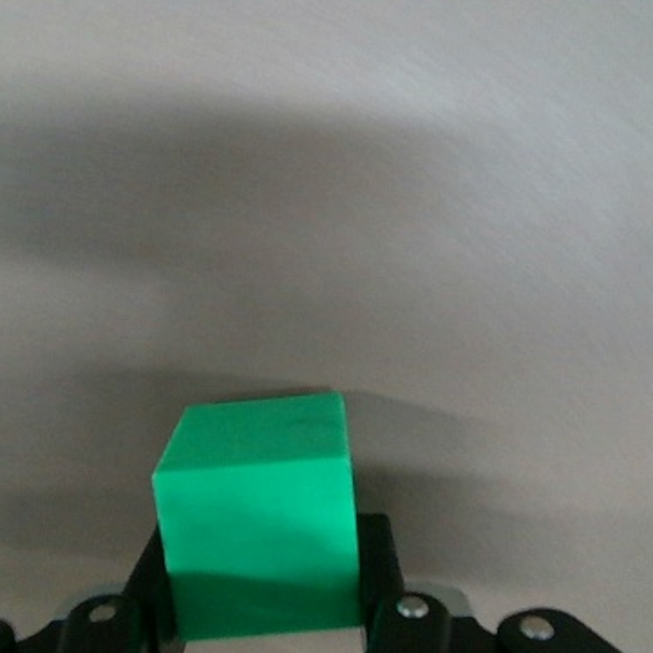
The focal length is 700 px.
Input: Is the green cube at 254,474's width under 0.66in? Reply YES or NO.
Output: NO
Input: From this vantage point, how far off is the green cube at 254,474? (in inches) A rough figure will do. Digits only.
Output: 5
